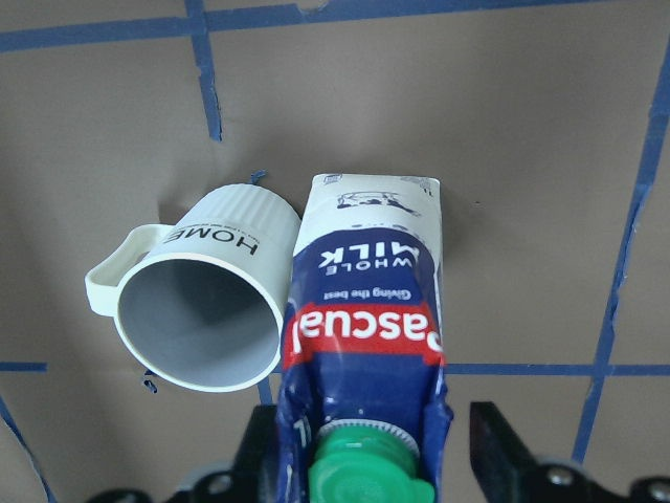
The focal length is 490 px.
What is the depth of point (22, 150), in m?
0.303
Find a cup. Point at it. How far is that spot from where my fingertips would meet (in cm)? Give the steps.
Where the fingertips would meet: pixel (372, 427), depth ≈ 16.0 cm
Cup: pixel (194, 292), depth ≈ 30.1 cm
Ahead = object depth - fingertip depth = 30.1 - 16.0 = 14.1 cm
Right of the fingertips ≈ -10.0 cm
Down from the fingertips ≈ -3.2 cm
Distance = √(ahead² + right² + down²) = √(14.1² + (-10.0)² + (-3.2)²) = 17.6 cm
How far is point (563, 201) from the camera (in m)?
0.285
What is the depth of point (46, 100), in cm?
28.6
